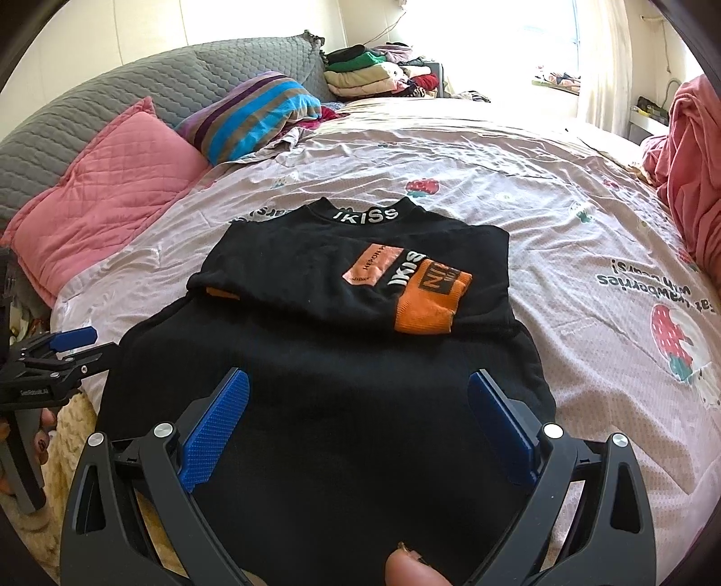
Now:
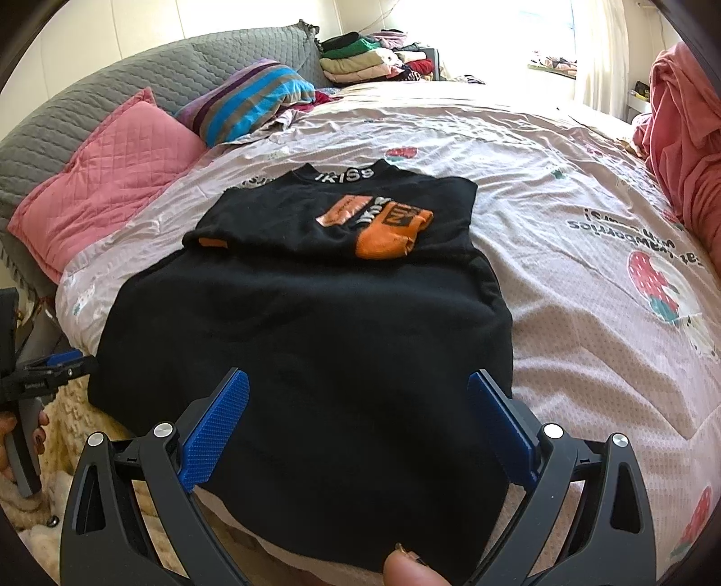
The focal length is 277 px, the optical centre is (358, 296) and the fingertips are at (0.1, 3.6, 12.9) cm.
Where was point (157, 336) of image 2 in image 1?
[171, 410]
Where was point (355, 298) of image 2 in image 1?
[402, 390]
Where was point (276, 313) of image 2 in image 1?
[313, 406]
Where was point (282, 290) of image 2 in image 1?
[317, 375]
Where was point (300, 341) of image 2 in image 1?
[343, 439]
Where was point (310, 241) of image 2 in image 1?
[340, 308]
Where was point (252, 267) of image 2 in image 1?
[273, 334]
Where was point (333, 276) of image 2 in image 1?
[371, 354]
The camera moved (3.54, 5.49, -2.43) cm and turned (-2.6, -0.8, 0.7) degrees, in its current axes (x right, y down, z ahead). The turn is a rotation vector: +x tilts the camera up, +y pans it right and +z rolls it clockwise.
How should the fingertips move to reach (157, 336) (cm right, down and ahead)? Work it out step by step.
Same point in image 1: (171, 410)
Lens distortion: too large to triangulate
Depth ≈ 22.0 cm
Right of the camera ≈ -19.9 cm
Down from the camera ≈ 4.0 cm
Offset = (right, down, depth) − fingertips = (-19.9, 4.0, 22.0) − (0.1, 3.6, 12.9) = (-20.0, 0.4, 9.1) cm
Is that point where the fingertips would close? no
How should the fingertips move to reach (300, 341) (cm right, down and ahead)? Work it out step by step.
Same point in image 1: (343, 439)
Lens distortion: too large to triangulate
Depth ≈ 19.3 cm
Right of the camera = (x − centre x) × depth / focal length = (300 − 358) × 19.3 / 277 = -4.0 cm
Down from the camera = (y − centre y) × depth / focal length = (341 − 296) × 19.3 / 277 = 3.1 cm
Offset = (right, down, depth) − fingertips = (-4.0, 3.1, 19.3) − (0.1, 3.6, 12.9) = (-4.1, -0.5, 6.4) cm
Is that point where the fingertips would close? no
